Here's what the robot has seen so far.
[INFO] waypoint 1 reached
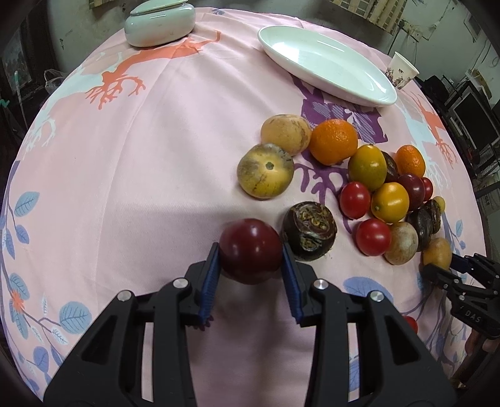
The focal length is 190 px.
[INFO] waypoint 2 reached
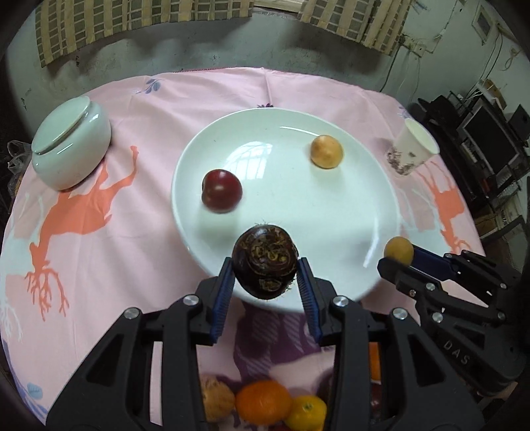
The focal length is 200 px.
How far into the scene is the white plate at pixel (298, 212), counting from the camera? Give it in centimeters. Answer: approx. 21.8 cm
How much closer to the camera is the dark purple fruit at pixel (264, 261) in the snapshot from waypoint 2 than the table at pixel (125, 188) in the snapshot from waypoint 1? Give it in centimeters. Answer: 2.3 cm
